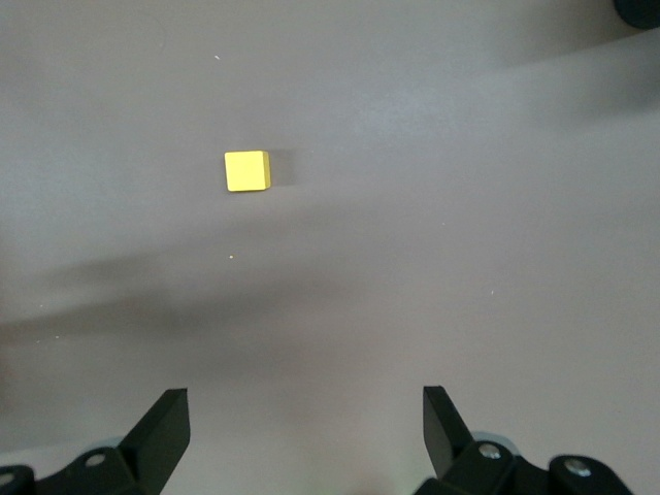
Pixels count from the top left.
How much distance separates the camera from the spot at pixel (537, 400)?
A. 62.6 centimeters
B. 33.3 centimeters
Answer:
A
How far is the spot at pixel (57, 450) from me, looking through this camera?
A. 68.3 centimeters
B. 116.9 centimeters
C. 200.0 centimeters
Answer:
A
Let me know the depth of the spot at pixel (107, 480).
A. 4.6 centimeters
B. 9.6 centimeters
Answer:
B
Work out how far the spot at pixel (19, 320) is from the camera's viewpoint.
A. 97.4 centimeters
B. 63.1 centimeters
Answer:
B
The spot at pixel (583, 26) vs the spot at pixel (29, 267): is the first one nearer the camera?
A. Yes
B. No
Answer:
A
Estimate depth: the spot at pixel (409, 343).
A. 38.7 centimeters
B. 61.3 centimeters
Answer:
B
